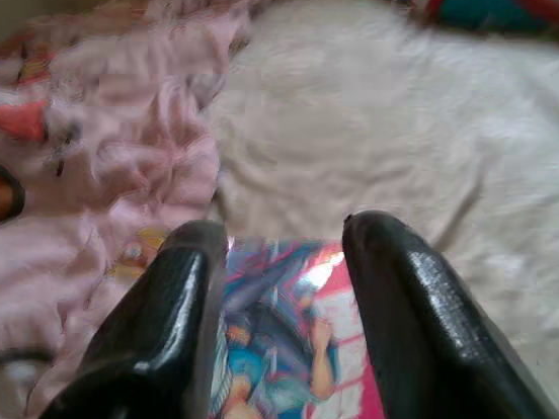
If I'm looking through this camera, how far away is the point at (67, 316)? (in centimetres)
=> approx. 27.5cm
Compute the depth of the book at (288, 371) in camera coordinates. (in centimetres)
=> approx. 27.4cm
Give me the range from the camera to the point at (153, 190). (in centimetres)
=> approx. 41.3cm
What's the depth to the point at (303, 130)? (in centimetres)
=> approx. 56.4cm
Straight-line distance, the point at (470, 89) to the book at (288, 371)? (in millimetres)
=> approx. 588mm
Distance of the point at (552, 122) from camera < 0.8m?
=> yes
